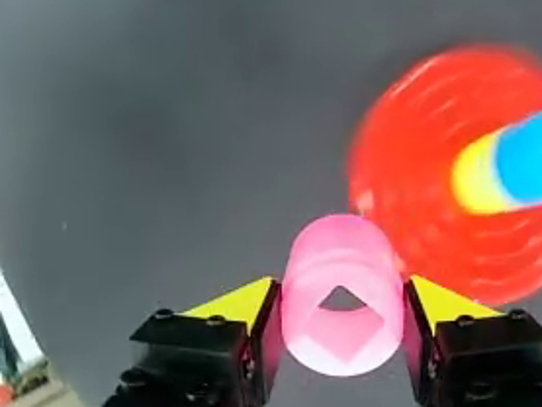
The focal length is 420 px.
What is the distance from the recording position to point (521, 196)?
0.17 m

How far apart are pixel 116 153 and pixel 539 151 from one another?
0.27 meters

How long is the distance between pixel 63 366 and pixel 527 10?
1.529 feet

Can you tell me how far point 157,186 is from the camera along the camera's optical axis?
0.925ft

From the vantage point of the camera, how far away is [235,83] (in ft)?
0.91

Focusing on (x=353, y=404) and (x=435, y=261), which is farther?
(x=353, y=404)

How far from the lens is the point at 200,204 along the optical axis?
277 mm

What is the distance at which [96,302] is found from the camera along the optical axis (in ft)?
0.94

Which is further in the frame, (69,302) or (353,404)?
(69,302)

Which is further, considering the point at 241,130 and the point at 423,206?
the point at 241,130

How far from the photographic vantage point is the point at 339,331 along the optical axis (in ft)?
0.34

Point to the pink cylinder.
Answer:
(341,294)

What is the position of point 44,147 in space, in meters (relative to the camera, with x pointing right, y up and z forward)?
(-0.186, 0.036, 0.297)

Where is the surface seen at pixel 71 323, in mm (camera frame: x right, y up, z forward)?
(-158, -98, 289)

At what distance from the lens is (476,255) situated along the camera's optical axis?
22.9 cm

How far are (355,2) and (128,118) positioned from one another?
7.29 inches

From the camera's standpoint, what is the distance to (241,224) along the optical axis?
0.27m
